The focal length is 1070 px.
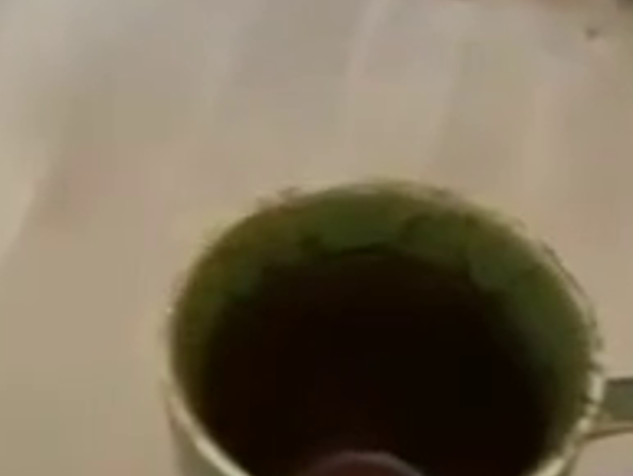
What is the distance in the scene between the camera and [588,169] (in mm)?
445

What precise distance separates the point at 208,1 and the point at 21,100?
97 mm

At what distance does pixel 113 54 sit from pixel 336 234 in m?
0.227

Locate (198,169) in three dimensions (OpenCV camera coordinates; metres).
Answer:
(-0.043, -0.026, 0.439)

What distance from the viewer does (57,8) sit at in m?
0.497

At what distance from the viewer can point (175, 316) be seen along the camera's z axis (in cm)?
25.2

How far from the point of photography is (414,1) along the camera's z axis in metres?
0.514

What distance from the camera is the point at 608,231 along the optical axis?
422mm

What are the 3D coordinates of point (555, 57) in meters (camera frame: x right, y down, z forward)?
(0.111, -0.083, 0.492)

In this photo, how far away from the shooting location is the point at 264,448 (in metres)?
0.314

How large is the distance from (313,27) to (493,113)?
9.1 centimetres

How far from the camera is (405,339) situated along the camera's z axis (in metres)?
0.306

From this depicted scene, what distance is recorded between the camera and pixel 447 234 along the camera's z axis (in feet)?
0.919

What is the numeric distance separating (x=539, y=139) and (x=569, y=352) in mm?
217

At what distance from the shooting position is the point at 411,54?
489mm

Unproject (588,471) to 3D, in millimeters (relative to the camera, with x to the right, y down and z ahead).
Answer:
(93, 79, 349)

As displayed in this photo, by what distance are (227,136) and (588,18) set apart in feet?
0.615
